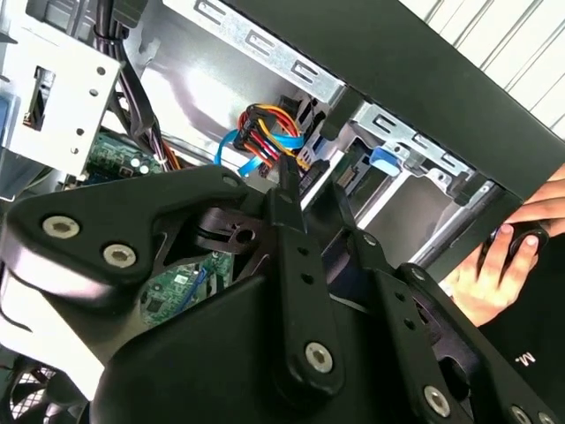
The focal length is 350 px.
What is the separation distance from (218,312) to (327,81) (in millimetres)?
117

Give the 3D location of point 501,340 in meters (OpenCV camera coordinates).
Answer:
(0.333, 0.197, 0.521)

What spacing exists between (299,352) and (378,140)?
15.1 centimetres

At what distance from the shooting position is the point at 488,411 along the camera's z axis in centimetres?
7.8

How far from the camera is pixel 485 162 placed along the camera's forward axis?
183 mm

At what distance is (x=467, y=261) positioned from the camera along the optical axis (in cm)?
43.4

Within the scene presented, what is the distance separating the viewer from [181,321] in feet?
0.217

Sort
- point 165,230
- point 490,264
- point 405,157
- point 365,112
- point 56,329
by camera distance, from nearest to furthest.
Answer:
point 56,329, point 165,230, point 365,112, point 405,157, point 490,264

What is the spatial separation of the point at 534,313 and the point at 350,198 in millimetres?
477

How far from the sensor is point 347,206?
144 mm

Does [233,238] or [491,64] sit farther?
[491,64]

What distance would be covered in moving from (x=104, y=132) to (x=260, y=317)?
0.973 ft

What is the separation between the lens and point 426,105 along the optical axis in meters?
0.162

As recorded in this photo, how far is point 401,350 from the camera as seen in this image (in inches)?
2.91

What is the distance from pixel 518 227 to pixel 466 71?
1.076 feet

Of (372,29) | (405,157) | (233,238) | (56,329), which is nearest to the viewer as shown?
(56,329)

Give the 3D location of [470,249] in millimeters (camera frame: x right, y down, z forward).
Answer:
(117, 24, 215)

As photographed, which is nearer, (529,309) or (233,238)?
(233,238)

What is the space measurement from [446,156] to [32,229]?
0.595 ft

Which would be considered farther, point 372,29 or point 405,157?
point 405,157

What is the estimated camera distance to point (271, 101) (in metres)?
0.324

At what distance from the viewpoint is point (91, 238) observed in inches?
2.66

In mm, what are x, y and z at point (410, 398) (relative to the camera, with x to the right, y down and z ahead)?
(24, 35, 64)
